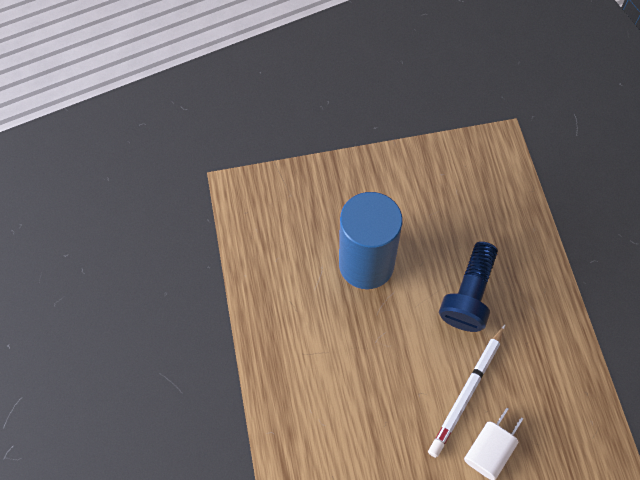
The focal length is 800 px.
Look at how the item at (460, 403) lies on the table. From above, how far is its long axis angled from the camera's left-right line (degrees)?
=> 58
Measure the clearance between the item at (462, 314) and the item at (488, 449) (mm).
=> 62
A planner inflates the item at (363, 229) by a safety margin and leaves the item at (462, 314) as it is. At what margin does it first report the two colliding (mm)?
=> 47
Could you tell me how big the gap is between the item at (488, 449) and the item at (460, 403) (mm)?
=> 17
